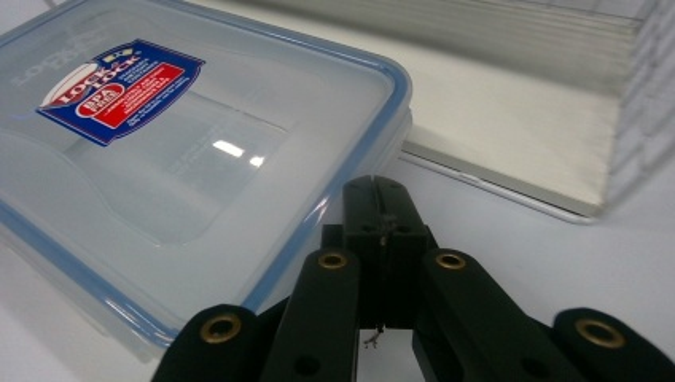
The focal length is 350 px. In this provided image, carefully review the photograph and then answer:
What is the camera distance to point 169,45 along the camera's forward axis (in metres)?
0.176

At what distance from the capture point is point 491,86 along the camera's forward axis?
199mm

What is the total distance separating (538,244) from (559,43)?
139mm

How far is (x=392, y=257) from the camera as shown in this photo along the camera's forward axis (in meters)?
0.076

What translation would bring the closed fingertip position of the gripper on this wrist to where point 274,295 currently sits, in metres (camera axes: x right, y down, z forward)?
(-0.027, 0.023, -0.014)

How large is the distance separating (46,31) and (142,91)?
0.232ft

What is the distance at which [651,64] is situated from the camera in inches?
7.80

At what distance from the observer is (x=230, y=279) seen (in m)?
0.108

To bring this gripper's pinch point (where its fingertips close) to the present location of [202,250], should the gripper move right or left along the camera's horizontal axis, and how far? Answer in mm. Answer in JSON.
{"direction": "left", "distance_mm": 54}

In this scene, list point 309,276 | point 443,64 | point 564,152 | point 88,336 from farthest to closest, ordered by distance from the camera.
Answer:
point 443,64 > point 564,152 > point 88,336 > point 309,276

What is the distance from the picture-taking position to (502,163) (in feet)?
0.552

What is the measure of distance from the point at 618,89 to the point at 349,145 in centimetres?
16.3

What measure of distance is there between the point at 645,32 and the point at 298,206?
247mm

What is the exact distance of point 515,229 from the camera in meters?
0.163

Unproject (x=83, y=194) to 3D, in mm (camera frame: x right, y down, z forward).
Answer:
(-93, 2, 126)

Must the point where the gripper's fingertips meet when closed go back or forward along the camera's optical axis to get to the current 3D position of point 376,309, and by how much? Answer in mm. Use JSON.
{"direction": "back", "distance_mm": 33}

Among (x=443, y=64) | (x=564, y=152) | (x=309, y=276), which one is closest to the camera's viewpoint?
(x=309, y=276)

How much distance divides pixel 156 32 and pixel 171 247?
0.127 meters

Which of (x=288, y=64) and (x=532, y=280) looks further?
(x=288, y=64)

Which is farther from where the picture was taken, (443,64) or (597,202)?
(443,64)

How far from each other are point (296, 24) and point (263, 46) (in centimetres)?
8.9

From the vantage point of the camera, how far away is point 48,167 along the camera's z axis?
0.130 meters

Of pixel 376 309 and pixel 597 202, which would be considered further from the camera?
pixel 597 202

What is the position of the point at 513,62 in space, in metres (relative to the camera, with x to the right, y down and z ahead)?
(0.107, -0.078, 0.209)

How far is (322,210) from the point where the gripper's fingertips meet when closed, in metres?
0.014

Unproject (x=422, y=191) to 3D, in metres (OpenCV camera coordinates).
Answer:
(0.044, 0.001, 0.178)

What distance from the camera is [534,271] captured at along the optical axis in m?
0.151
